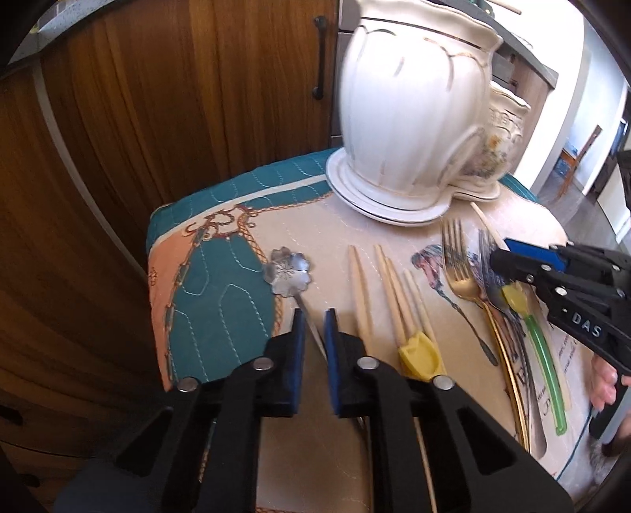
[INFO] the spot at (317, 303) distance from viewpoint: 13.4cm
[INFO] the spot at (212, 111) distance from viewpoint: 30.0cm
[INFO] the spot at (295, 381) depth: 7.3cm
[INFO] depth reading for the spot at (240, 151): 37.7cm
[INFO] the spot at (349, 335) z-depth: 9.7cm
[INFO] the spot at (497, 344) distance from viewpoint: 11.7cm
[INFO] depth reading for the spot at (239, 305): 12.9cm
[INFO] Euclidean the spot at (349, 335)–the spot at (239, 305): 6.5cm
